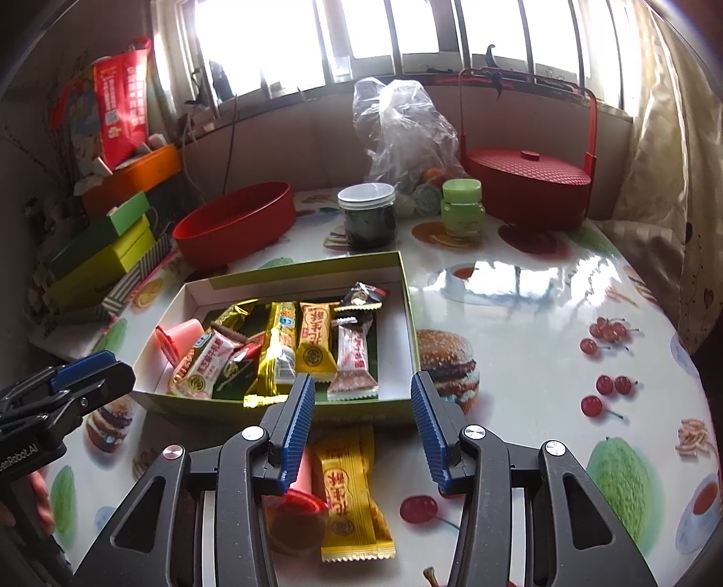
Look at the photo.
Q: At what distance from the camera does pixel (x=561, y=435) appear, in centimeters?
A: 13
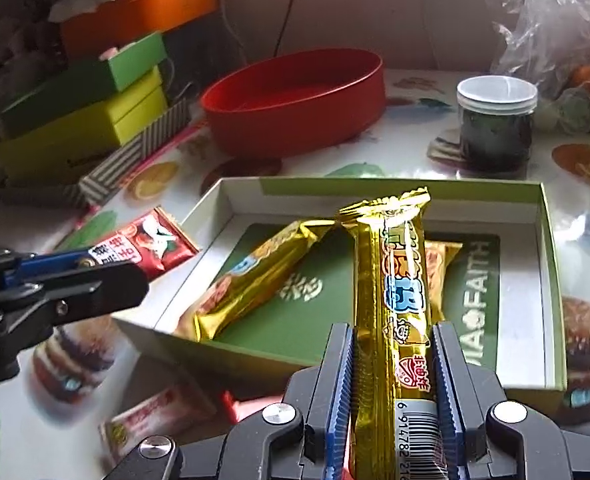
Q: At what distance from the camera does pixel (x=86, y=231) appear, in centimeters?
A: 40
